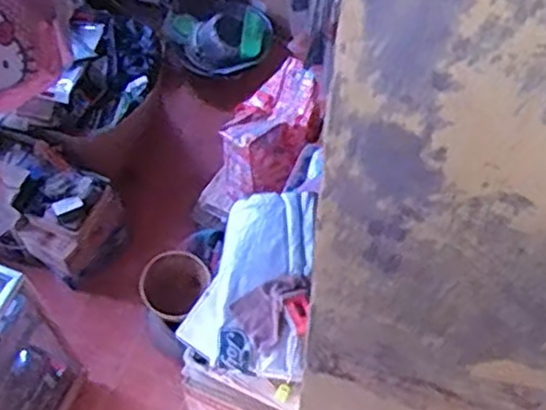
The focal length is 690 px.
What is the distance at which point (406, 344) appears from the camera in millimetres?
274

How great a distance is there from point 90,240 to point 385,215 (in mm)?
2691

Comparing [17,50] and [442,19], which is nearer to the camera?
[442,19]

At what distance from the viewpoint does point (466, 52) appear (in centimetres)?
14.9

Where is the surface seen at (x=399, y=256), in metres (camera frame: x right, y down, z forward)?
(0.040, 0.016, 0.226)

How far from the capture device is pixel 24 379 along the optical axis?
2.221 meters

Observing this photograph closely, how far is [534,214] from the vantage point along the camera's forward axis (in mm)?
184

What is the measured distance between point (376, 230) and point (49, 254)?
2672 mm

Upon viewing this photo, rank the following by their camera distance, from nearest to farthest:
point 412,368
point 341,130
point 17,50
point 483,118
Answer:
point 483,118 → point 341,130 → point 412,368 → point 17,50

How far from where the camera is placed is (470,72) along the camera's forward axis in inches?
6.01

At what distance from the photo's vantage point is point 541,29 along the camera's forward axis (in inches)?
5.40

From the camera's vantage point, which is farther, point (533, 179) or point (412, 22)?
point (533, 179)

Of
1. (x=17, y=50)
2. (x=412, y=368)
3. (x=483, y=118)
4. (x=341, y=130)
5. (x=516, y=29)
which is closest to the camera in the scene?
(x=516, y=29)

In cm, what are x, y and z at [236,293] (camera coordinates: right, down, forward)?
(-11.5, 26.7, 215.8)

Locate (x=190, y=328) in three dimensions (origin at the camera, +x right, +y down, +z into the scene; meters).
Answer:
(-0.258, 0.377, 2.176)

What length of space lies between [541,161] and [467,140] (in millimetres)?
17

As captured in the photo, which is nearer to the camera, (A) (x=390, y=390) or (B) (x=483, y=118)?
(B) (x=483, y=118)

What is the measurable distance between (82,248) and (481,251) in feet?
8.962

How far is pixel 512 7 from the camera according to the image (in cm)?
13.5

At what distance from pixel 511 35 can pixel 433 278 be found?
0.347ft

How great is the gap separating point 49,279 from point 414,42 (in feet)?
9.197

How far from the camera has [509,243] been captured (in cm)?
19.9

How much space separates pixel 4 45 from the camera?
50.03 inches
